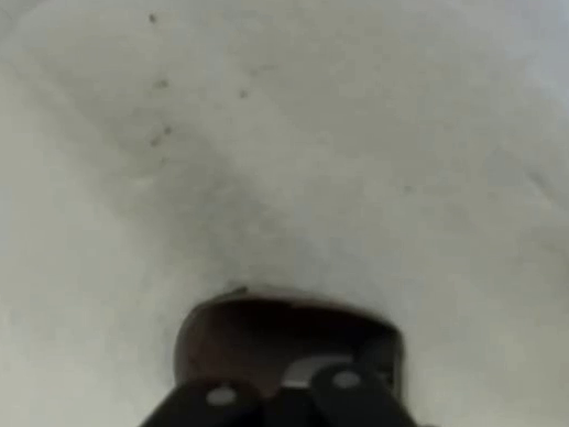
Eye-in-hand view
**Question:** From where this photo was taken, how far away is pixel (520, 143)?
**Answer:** About 123 millimetres from the camera.

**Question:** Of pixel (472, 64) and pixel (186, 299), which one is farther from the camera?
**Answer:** Pixel (186, 299), it's more distant.

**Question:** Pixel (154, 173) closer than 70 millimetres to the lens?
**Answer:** no

